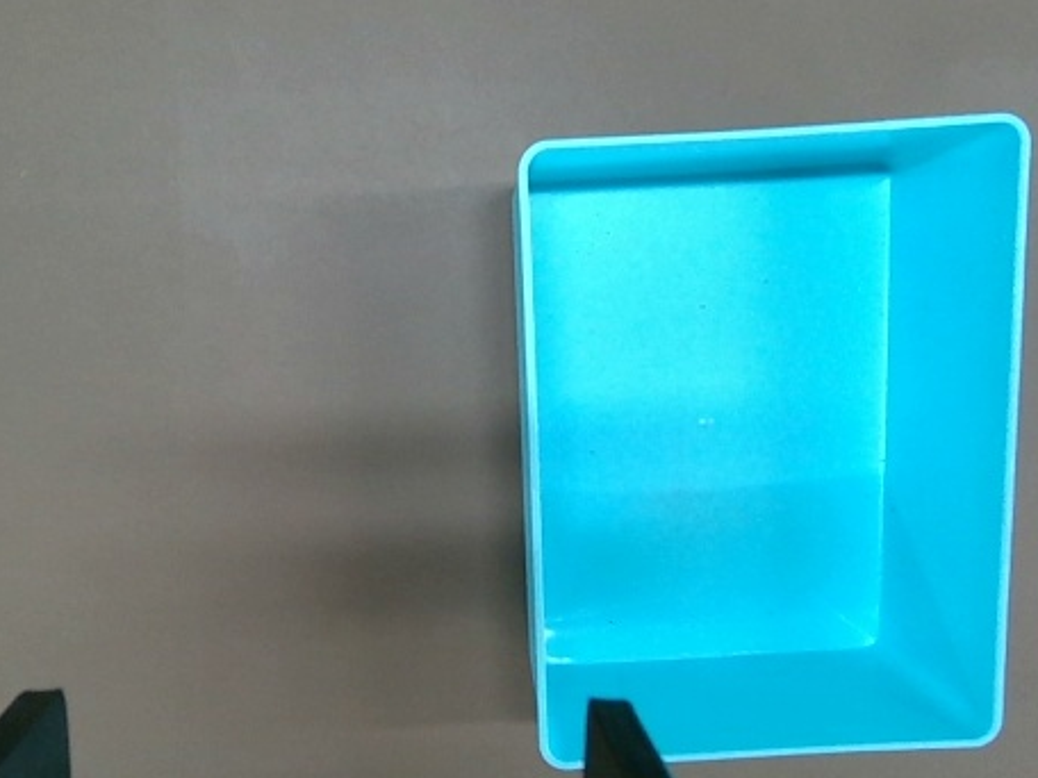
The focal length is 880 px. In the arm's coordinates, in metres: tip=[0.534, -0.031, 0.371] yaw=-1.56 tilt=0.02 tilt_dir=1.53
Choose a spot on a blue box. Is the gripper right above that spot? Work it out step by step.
Blue box: pixel (768, 317)
Going straight down, the gripper lands at: (381, 428)
Gap right in the picture ≈ 0.230 m
Gap up in the picture ≈ 0.064 m
Picture right, in the arm's axes = (cos(yaw), sin(yaw)) = (cos(-1.56), sin(-1.56)) = (0.011, -1.000)
Picture up, in the arm's axes = (-sin(yaw), cos(yaw)) = (1.000, 0.011)
Move = gap right × picture right + gap up × picture up = 0.230 × (0.011, -1.000) + 0.064 × (1.000, 0.011) = (0.067, -0.229) m
Target = tip + move = (0.534, -0.031) + (0.067, -0.229) = (0.601, -0.260) m
Length of the move = √(0.067² + (-0.229)²) = 0.239 m
Lined up (within 0.02 m)? 0.239 ≥ 0.02, so no
